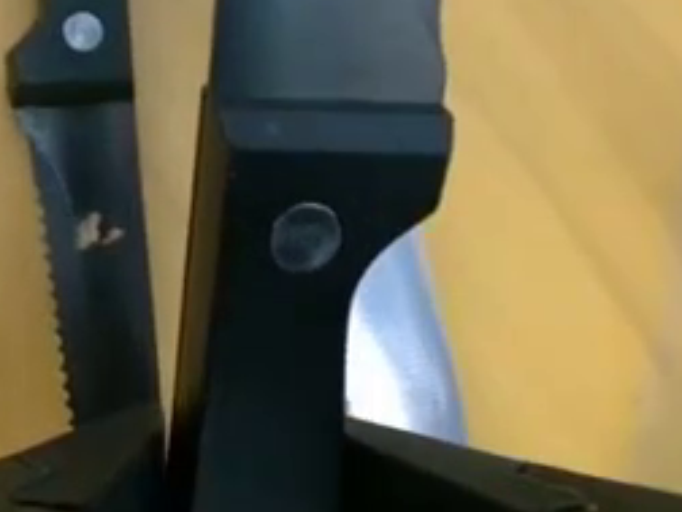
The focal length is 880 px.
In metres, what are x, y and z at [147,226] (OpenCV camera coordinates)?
(-0.034, -0.005, 0.150)

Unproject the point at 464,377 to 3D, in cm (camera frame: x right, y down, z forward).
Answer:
(2.3, 2.4, 17.9)

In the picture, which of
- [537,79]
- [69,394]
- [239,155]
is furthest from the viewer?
[537,79]

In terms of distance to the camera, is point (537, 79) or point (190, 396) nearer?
point (190, 396)

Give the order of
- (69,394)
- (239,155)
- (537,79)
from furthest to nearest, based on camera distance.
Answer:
(537,79) → (69,394) → (239,155)

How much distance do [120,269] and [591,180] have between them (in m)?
0.099

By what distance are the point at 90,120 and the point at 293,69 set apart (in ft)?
0.245

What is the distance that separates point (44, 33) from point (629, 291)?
12.8 cm

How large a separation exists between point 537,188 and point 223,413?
11.7cm

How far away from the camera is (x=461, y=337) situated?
0.179 m

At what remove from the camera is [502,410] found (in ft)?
0.602

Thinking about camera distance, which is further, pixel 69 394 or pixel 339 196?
pixel 69 394

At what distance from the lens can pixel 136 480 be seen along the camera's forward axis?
76 millimetres

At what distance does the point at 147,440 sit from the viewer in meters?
0.084

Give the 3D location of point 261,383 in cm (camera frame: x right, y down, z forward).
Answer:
(-0.8, 1.2, 8.2)

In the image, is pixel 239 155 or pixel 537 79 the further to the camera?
pixel 537 79

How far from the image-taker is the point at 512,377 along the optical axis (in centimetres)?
18.4

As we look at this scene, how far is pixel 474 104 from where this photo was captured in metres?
0.178

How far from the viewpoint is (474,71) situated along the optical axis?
0.583 ft

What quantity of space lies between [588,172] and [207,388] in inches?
5.04

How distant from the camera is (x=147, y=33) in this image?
15.0 centimetres

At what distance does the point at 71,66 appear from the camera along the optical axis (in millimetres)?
134
